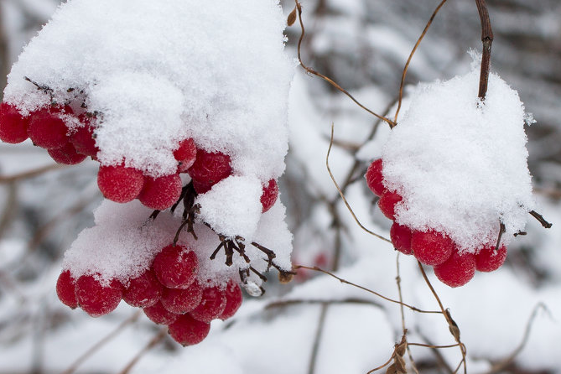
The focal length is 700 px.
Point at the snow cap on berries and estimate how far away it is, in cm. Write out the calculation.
Pixel: (169, 55)
Opposite edges: (21, 55), (293, 59)
Span in pixels = √((293 - 21)² + (59 - 55)²) = 272 px
Physical span ≈ 5.3 cm
Depth = focal length · physical span / span in pixels = 700 · 5.3 / 272 = 13.6 cm
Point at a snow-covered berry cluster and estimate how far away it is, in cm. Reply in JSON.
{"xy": [165, 127], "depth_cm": 12.9}
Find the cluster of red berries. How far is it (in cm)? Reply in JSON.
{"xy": [119, 177], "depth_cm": 12.5}
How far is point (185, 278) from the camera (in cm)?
14.0
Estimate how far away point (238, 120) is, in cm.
13.7
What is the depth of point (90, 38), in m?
0.135
